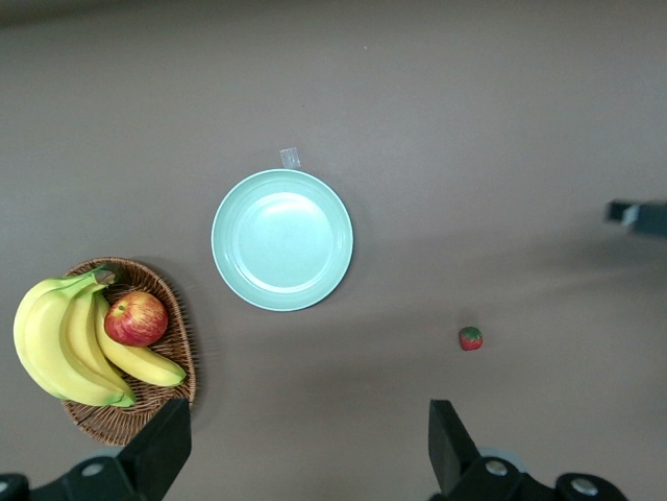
1. please estimate depth for the wicker basket near (156, 286)
Measure in centimetres. Roughly is fine. Number only.
57
2. what is distance of the red-yellow apple near (134, 318) to the camera
Measure in centimetres. Roughly is fine. Number only.
53
3. What depth does the camera see the mint-green plate near (281, 239) at, in centimetres? Roughly is fine. Number only.
58
